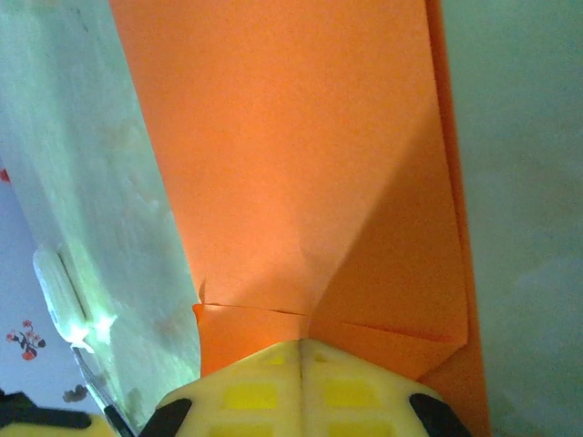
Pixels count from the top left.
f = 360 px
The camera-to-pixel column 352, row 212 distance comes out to 7cm.
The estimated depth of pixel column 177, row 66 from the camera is 10cm.
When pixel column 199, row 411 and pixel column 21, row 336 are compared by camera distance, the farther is pixel column 21, row 336.
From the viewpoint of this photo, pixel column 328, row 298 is 8cm away.
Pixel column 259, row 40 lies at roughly 7cm from the camera.
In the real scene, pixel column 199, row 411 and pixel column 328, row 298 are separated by 4cm, point to point.
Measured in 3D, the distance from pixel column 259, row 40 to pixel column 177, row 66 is 4cm.
